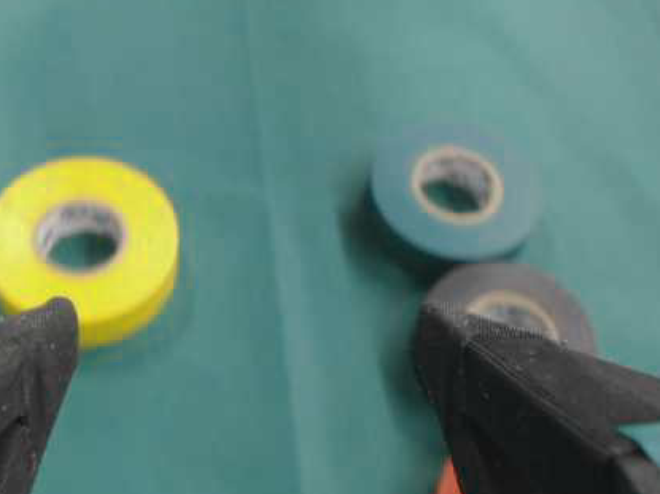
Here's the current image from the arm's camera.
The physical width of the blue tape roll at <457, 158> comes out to 6.8cm.
